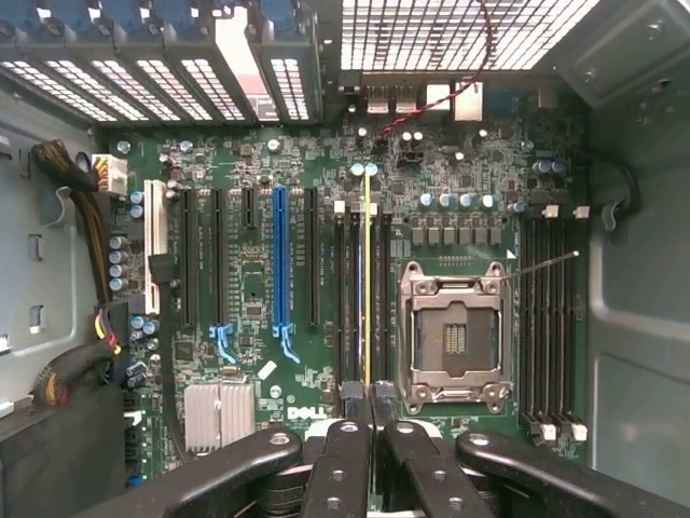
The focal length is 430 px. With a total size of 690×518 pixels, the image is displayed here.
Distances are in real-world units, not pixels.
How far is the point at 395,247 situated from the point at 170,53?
0.172m

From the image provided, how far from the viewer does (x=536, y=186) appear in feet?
0.947

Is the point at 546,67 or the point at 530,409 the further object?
the point at 530,409

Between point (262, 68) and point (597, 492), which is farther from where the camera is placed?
point (262, 68)

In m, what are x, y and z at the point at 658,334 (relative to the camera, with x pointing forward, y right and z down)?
(0.231, 0.173, 0.038)

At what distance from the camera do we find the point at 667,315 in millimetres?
226

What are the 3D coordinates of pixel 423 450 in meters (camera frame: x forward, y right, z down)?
(0.098, 0.018, 0.043)

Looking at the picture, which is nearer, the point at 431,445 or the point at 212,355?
the point at 431,445

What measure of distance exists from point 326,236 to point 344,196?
0.029 metres

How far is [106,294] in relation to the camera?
282 millimetres

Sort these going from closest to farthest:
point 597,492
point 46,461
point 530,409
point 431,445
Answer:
point 597,492, point 431,445, point 46,461, point 530,409

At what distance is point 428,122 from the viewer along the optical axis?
28.3 cm

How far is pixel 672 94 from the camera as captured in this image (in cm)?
21.1

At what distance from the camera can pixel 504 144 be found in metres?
0.288

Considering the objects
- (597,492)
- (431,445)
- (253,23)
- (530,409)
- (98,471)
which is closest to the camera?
(597,492)

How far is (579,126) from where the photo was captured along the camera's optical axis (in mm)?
288

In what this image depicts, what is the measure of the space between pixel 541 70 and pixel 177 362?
11.66 inches

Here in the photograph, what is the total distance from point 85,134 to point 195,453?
222 millimetres

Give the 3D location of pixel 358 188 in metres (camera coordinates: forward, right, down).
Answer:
(0.287, 0.010, -0.051)

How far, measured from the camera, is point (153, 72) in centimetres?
20.2

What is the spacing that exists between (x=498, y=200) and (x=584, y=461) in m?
0.190

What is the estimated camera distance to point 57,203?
241 millimetres
